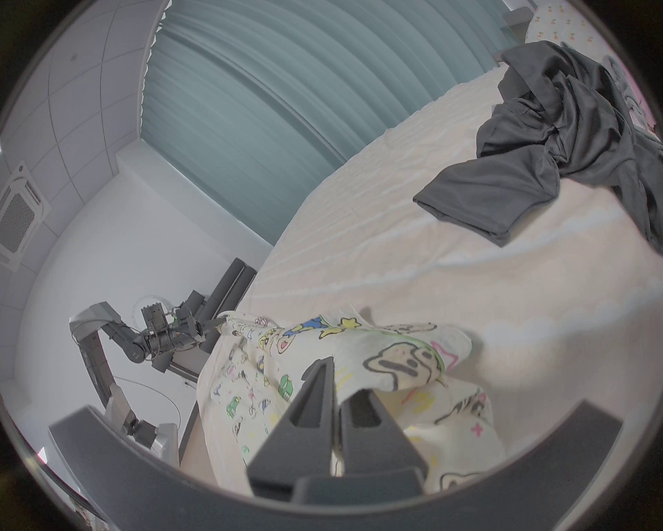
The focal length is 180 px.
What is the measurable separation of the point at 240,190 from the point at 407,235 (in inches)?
84.43

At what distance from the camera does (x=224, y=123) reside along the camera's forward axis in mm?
1195

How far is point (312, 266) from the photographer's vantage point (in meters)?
0.42

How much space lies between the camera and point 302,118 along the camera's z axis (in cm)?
108.3

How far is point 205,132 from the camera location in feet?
4.21

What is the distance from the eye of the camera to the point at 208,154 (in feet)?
4.91

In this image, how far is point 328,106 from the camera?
978mm

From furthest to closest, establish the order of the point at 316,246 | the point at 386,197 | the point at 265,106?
1. the point at 265,106
2. the point at 316,246
3. the point at 386,197

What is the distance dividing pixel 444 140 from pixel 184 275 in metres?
2.51

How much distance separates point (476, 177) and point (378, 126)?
122.1cm

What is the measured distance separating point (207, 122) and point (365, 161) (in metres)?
1.70

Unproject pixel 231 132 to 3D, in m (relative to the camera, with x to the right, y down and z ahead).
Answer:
(-0.919, -1.230, 1.266)

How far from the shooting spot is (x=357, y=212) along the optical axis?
1.341 feet

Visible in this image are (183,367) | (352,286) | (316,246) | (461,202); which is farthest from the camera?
(183,367)

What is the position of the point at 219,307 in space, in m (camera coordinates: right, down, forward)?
(-1.298, 0.485, 1.848)

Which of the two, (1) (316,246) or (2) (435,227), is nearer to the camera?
(2) (435,227)

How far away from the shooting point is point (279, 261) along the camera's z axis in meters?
0.70

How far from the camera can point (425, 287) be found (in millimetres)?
162

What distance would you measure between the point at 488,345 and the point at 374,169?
22.05 inches

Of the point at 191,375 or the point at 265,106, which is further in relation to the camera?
the point at 191,375

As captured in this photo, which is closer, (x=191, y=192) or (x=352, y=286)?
(x=352, y=286)

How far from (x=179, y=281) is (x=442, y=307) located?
8.103 feet

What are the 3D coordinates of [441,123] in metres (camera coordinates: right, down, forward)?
(0.307, -0.397, 0.363)
